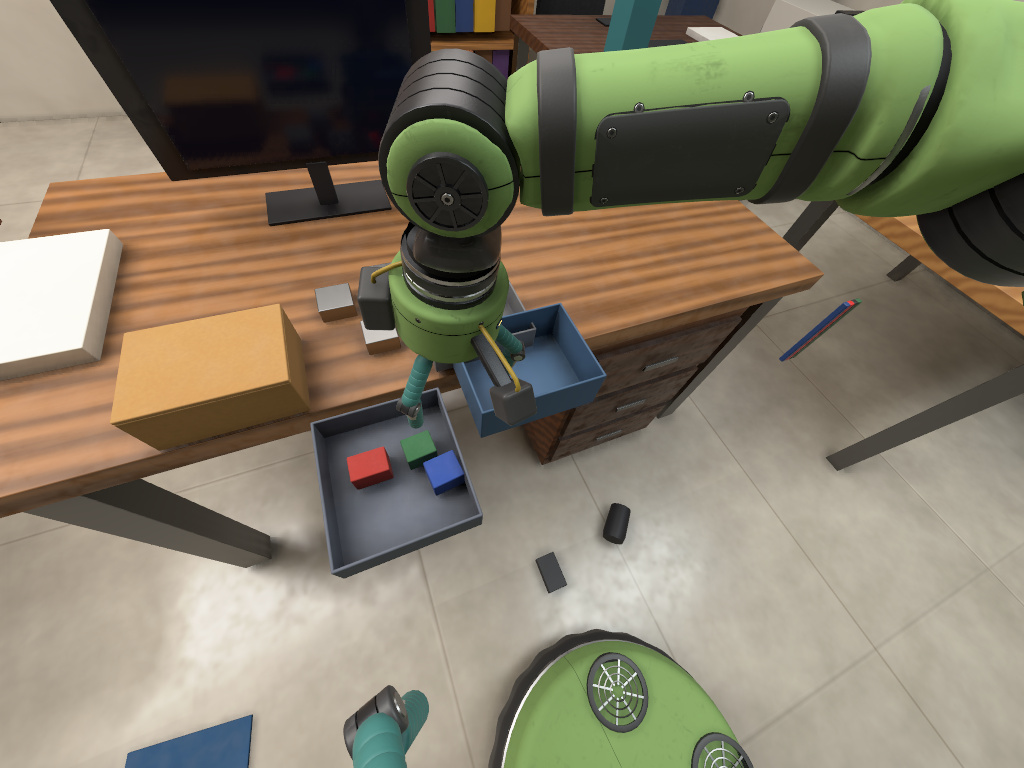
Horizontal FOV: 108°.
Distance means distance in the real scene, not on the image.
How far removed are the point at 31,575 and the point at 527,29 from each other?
264.0cm

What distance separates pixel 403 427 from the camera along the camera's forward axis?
0.566 meters

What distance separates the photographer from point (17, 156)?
202.8 centimetres

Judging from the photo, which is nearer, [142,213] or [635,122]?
[635,122]

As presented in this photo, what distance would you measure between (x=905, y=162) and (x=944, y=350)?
2.651 m

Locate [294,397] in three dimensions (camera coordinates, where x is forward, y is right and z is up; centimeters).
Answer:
(53.8, -31.5, -2.0)

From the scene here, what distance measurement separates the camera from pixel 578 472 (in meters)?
1.343

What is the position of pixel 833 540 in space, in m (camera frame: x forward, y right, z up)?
(1.295, 1.119, -0.545)

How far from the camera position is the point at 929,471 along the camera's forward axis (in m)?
1.482

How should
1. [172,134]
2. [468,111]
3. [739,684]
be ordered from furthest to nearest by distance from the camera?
1. [739,684]
2. [172,134]
3. [468,111]

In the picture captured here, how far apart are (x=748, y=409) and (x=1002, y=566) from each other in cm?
93.3

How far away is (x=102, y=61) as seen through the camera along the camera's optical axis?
561 millimetres

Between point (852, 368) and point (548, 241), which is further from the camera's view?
point (852, 368)

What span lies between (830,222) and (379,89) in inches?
116.27

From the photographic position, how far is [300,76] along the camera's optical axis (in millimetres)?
653

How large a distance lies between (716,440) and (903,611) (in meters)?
0.729

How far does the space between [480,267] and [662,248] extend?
81.1 cm

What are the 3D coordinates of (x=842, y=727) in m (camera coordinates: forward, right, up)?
(1.016, 0.903, -0.938)

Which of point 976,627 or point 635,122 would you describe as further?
point 976,627

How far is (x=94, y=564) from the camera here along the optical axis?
41.71 inches

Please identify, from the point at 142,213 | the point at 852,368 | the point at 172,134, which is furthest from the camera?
the point at 852,368

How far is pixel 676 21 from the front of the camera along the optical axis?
1.990 meters

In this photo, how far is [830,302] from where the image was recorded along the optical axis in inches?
78.54
